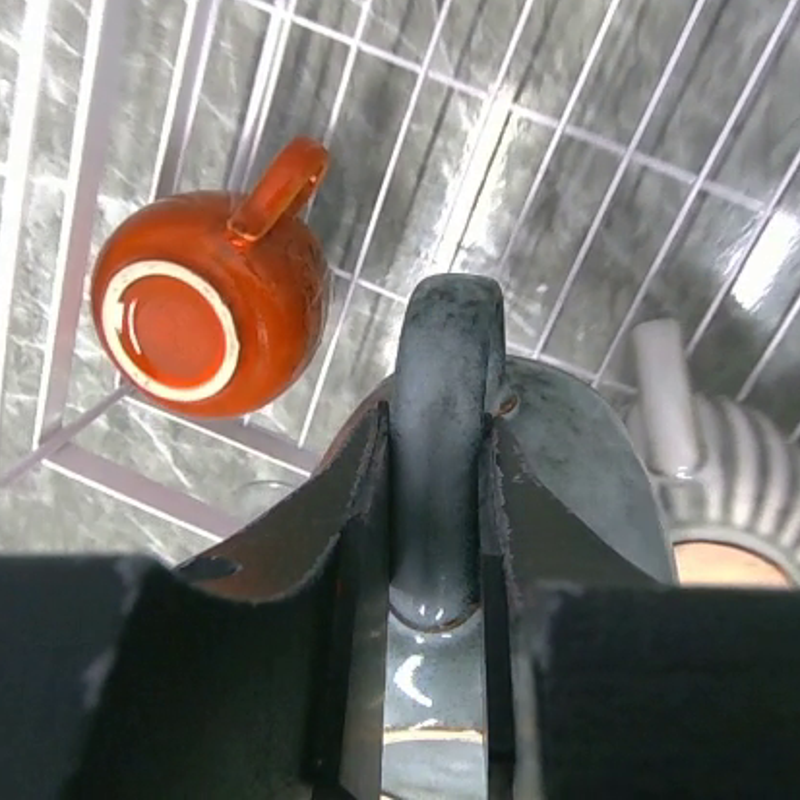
- Please tell me the depth of the mug at pixel column 210, row 281 as seen from the camera. In cm, please. Roughly is fine.
- 25 cm.
- Give me the width of the mug at pixel column 210, row 281, please. In cm, please. Roughly is fine.
- 8 cm.
